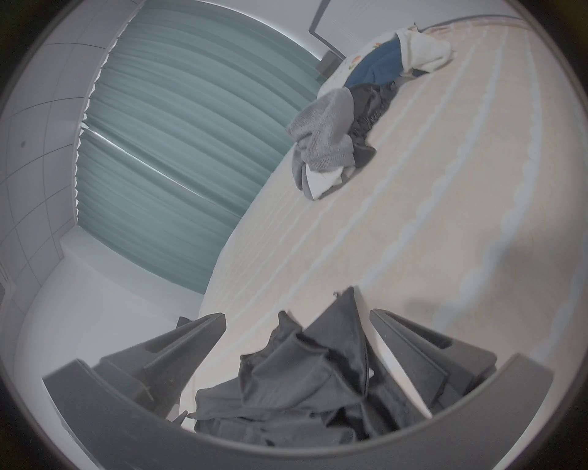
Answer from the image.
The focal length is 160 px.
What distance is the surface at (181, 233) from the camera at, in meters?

1.594 meters

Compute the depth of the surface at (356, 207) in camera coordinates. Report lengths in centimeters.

22.1 centimeters

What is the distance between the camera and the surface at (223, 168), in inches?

51.5 inches

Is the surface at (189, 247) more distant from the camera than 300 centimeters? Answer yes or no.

No

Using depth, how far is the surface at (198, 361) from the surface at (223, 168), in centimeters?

153.7 centimeters

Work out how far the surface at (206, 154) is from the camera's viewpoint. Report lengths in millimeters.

1204 millimeters

